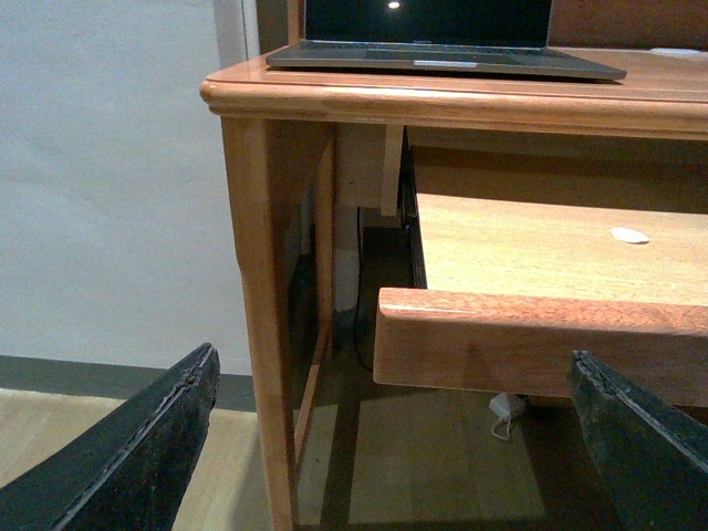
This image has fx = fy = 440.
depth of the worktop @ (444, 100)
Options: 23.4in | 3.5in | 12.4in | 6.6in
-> 12.4in
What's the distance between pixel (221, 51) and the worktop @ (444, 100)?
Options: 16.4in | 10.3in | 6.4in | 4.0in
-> 16.4in
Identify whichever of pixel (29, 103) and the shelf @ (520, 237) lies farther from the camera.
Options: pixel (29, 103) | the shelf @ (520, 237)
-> pixel (29, 103)
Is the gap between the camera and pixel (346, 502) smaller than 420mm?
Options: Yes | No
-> No
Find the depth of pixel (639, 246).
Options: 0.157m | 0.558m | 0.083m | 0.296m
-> 0.296m
